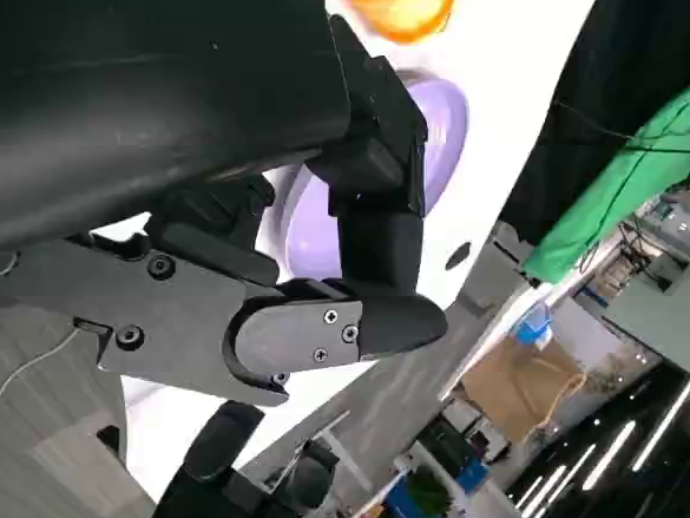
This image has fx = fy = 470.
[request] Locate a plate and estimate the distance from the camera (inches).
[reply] (439, 130), 15.5 inches
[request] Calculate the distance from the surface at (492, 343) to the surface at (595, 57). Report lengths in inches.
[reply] 31.8 inches
